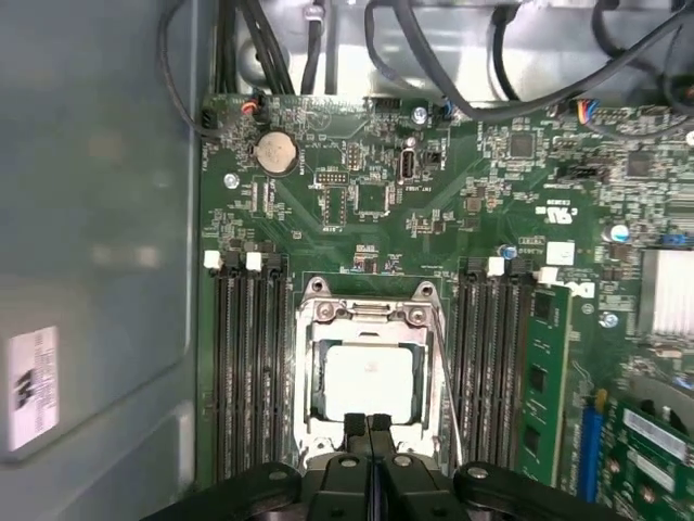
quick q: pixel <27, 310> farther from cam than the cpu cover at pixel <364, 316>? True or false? false
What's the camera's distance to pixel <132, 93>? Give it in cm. roughly 16.0 cm
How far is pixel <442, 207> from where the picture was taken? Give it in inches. roughly 8.6 in
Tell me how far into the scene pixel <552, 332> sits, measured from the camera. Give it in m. roughly 0.193 m
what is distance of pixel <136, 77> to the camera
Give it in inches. roughly 6.4 in
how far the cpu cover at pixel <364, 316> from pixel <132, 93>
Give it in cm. roughly 13.9 cm
